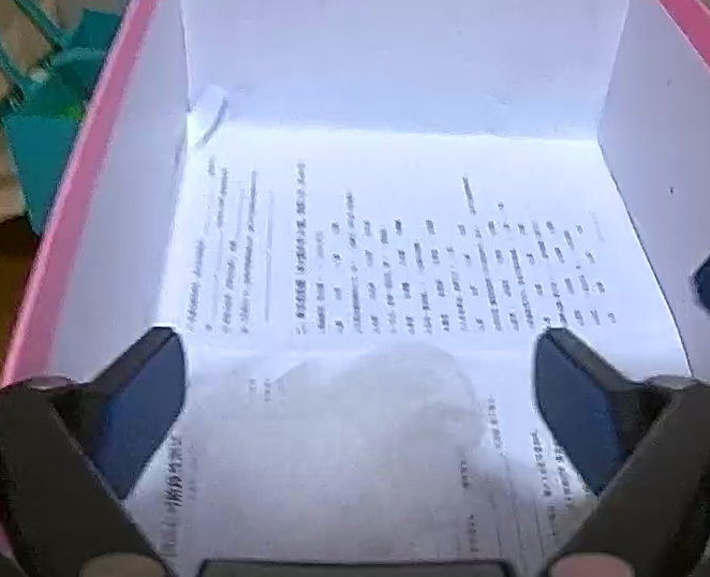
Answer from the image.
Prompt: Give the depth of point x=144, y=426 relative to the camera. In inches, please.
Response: 5 inches

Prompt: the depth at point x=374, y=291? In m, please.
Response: 0.31 metres

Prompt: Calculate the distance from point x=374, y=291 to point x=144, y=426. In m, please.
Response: 0.19 metres

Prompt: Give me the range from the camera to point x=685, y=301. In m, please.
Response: 0.29 metres

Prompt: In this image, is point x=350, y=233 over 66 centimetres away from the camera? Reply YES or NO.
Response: NO

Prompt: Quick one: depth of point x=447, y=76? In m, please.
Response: 0.35 metres

